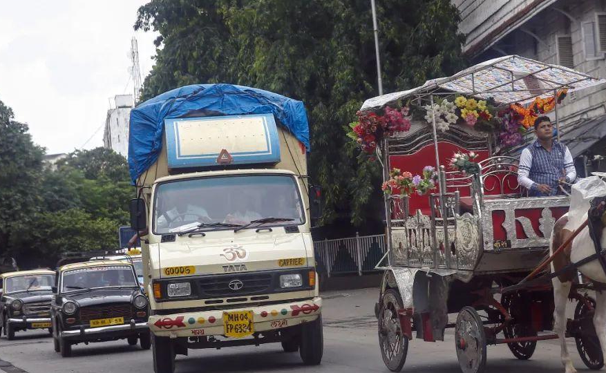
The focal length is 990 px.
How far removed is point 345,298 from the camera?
3028cm

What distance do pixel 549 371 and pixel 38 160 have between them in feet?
166

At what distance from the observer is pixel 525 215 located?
9.70 metres

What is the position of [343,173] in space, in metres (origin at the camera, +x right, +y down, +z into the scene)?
(1.21, -0.39, 30.04)

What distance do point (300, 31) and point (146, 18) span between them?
12585mm

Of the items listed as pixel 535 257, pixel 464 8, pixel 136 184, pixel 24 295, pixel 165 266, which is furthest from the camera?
pixel 464 8

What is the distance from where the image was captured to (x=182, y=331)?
481 inches

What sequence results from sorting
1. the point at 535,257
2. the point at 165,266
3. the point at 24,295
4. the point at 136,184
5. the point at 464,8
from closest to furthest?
the point at 535,257
the point at 165,266
the point at 136,184
the point at 24,295
the point at 464,8

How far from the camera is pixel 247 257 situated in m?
12.4

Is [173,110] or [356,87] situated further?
[356,87]

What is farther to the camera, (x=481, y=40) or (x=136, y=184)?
(x=481, y=40)

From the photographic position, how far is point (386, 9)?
29.4 meters

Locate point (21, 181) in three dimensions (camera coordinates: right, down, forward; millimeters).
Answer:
(-16113, -297, 57196)

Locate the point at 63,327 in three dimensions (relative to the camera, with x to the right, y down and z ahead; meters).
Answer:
(-4.34, 2.55, 18.09)

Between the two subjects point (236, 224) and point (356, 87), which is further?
point (356, 87)

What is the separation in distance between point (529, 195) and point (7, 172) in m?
48.8

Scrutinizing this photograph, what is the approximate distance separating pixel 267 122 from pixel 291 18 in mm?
17079

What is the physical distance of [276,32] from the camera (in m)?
31.0

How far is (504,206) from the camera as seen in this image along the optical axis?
375 inches

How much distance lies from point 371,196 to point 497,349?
16.4m

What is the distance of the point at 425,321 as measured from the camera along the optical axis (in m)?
10.9

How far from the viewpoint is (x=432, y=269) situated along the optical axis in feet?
34.5

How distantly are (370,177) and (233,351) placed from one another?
1275 cm
